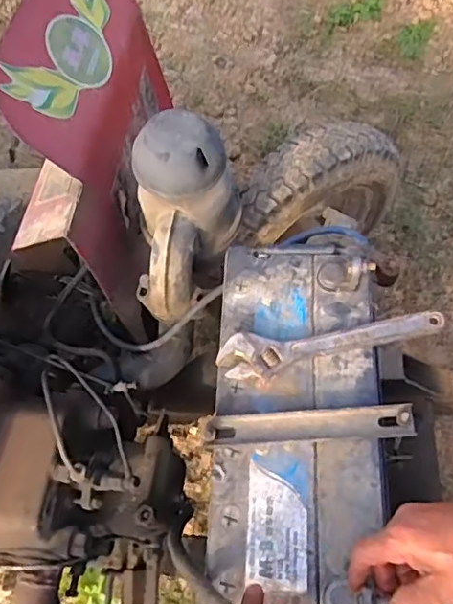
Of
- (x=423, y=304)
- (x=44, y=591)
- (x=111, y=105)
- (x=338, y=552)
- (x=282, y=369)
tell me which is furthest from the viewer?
(x=423, y=304)

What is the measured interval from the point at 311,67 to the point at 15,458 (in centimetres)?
147.2

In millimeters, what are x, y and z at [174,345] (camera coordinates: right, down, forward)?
(-70, 59, 779)

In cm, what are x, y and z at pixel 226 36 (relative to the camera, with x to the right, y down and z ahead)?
(0.2, -84.5, 174.3)

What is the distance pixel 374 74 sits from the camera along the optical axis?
1.662 meters

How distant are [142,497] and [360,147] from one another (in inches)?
26.49

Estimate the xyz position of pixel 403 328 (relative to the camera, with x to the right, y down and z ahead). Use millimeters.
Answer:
(190, 28, 585)

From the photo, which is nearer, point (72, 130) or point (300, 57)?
point (72, 130)

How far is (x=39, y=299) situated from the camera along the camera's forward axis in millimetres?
1124

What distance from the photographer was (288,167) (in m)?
0.932

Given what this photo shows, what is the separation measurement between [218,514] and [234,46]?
1.564 m

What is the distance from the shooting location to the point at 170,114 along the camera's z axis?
67.3 centimetres

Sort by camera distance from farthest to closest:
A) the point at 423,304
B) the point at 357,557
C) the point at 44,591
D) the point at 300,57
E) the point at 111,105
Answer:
1. the point at 300,57
2. the point at 423,304
3. the point at 111,105
4. the point at 44,591
5. the point at 357,557

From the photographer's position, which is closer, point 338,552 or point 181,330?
point 338,552

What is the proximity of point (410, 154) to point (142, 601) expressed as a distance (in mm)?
1293

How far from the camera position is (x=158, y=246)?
0.720 meters

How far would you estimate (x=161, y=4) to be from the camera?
1.799 m

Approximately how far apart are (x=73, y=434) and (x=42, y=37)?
500 mm

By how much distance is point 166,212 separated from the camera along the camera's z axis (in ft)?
2.385

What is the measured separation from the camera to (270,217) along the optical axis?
0.949m

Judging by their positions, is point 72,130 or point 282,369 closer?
point 282,369

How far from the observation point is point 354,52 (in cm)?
170.2

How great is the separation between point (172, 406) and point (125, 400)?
0.227 metres
